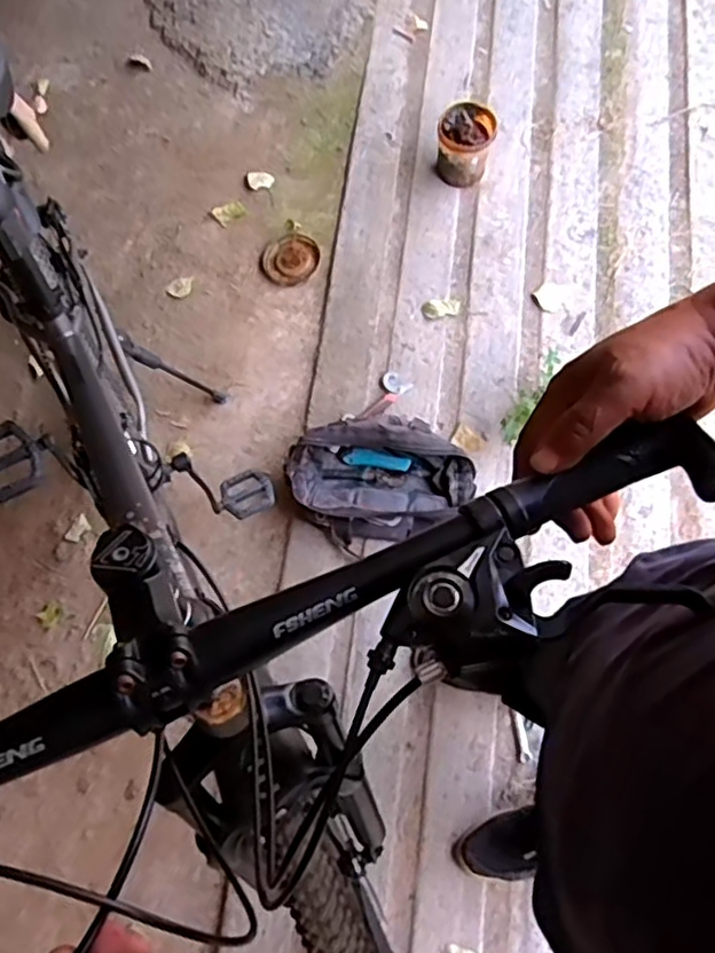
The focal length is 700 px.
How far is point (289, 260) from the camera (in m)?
1.547
